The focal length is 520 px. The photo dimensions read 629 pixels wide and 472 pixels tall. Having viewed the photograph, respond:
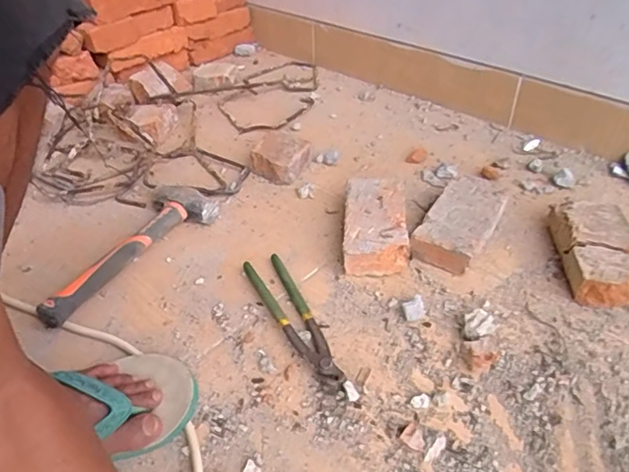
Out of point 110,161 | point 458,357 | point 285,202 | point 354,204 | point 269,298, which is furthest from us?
point 110,161

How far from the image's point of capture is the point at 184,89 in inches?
39.93

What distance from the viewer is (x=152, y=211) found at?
793 mm

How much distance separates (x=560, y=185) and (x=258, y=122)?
0.527 m

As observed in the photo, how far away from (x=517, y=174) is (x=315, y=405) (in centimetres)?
50.8

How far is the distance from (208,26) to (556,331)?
945 mm

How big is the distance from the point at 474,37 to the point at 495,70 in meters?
0.187

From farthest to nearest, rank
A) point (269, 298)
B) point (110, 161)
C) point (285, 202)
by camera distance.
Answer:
point (110, 161) > point (285, 202) > point (269, 298)

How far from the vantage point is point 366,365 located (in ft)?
1.885

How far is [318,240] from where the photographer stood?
2.405 ft

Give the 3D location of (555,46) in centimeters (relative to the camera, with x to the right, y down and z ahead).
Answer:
(40.6, -32.1, 89.8)

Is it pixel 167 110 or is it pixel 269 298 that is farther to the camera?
pixel 167 110

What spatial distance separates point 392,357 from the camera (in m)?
0.583

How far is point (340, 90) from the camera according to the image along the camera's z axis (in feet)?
3.514

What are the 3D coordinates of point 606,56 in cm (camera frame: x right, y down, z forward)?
(46.5, -28.7, 85.1)

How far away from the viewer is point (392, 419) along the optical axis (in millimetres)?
526

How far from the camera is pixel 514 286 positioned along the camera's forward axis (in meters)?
0.658

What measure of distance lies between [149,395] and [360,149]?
557 millimetres

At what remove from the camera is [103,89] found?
1.010 m

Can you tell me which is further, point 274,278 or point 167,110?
point 167,110

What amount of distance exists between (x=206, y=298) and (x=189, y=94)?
1.658ft

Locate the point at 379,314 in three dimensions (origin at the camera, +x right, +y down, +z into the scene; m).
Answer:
(0.077, 0.093, 0.630)

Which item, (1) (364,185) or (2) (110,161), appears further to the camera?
(2) (110,161)
